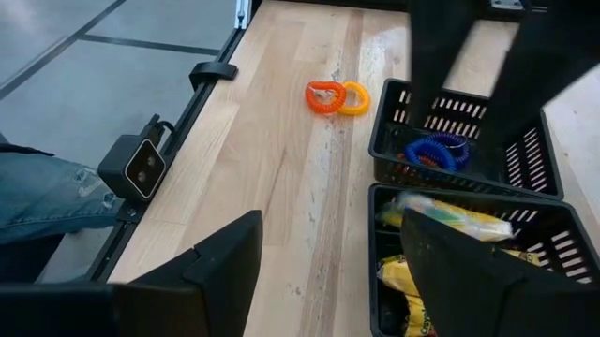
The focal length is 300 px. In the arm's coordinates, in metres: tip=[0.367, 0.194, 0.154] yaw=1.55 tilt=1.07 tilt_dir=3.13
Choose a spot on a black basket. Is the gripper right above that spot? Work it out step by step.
Black basket: pixel (553, 235)
Spot straight below the gripper: (321, 328)
Gap right in the picture: about 0.184 m
Gap up in the picture: about 0.058 m
Picture right, in the arm's axes = (cos(yaw), sin(yaw)) = (cos(1.55), sin(1.55)) = (0.021, 1.000)
Picture up, in the arm's axes = (-sin(yaw), cos(yaw)) = (-1.000, 0.021)
Move = gap right * picture right + gap up * picture up = 0.184 * (0.021, 1.000) + 0.058 * (-1.000, 0.021) = (-0.054, 0.185) m
Goal = tip + move = (0.367, 0.194) + (-0.054, 0.185) = (0.313, 0.379) m
Distance to move = sqrt((-0.054)^2 + 0.185^2) = 0.193 m
Lined up (within 0.02 m)? 0.193 >= 0.02, so no
